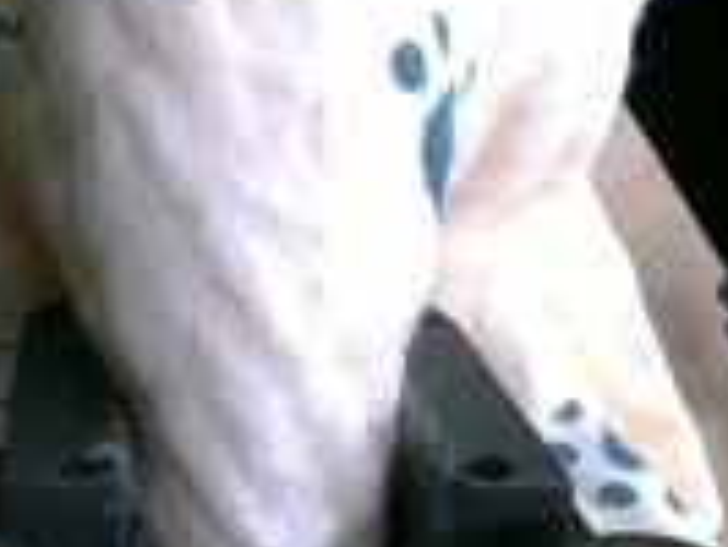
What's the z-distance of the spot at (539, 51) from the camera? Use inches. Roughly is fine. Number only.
4
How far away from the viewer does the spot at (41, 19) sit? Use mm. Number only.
80
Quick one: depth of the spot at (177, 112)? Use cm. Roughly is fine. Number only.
8
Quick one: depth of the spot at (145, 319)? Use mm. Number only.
81
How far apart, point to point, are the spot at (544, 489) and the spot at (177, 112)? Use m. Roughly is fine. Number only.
0.03
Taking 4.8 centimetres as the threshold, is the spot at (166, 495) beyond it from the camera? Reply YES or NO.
YES
